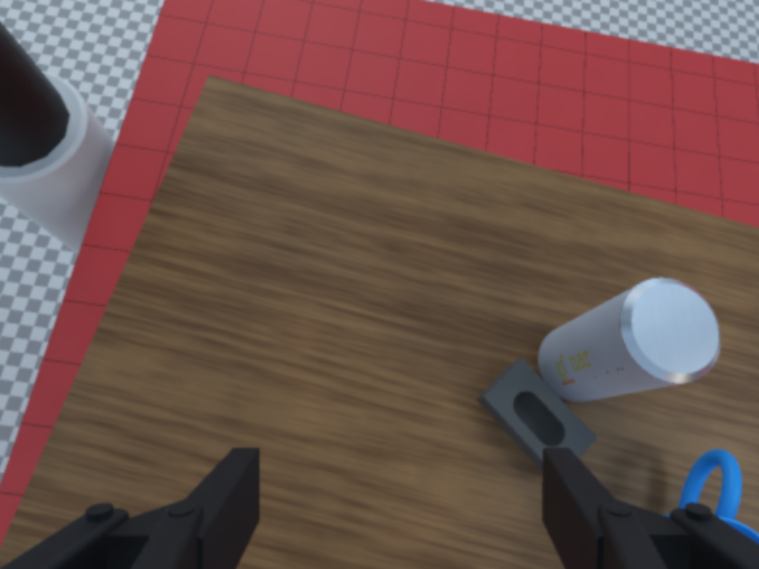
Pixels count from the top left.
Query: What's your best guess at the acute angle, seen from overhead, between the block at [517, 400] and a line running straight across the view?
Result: 48°
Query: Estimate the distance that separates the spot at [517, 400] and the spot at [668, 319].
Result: 5.5 inches
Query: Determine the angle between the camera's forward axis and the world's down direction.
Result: 16°
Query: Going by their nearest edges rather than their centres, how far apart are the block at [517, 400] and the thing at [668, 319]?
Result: 0.2 inches
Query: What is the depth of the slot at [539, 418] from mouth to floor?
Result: 0.7 inches
